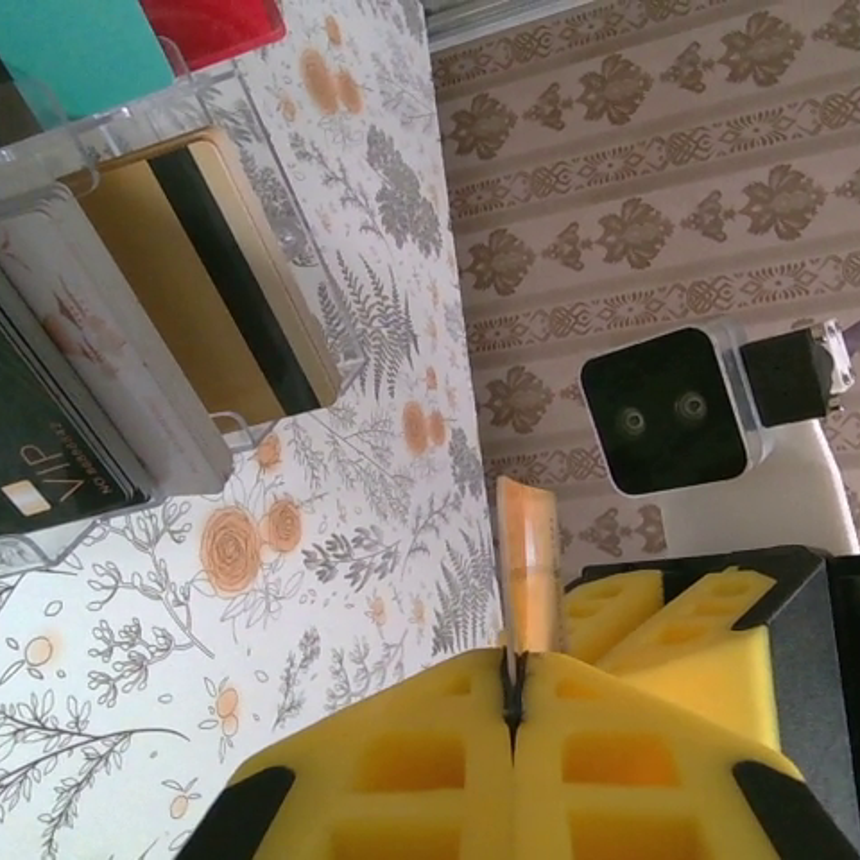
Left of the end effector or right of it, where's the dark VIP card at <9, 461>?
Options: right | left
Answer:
left
